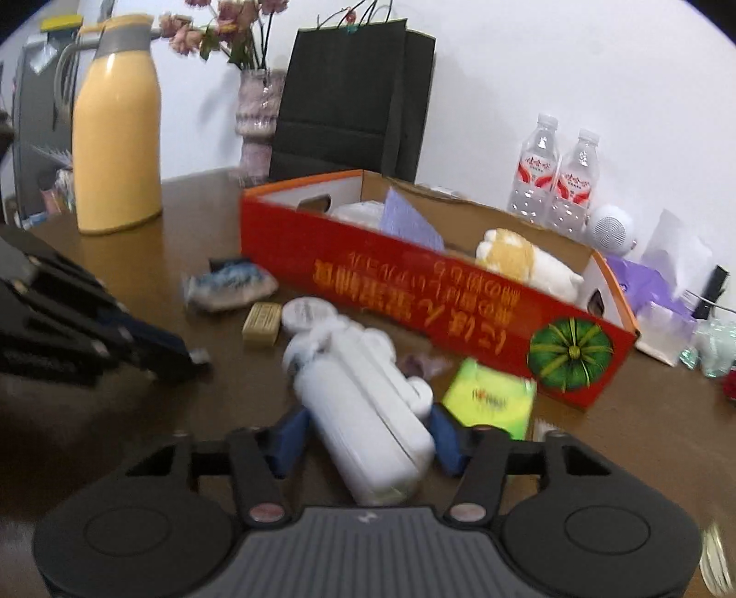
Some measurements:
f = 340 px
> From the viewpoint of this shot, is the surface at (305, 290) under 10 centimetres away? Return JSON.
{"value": false}
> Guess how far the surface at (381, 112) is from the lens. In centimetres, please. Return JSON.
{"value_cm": 44.0}
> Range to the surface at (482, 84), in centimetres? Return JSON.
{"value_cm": 44.1}
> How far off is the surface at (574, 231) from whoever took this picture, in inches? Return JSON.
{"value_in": 17.2}
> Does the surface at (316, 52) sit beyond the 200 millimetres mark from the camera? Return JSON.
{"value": true}
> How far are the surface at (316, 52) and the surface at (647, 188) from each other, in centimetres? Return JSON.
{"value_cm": 60.0}
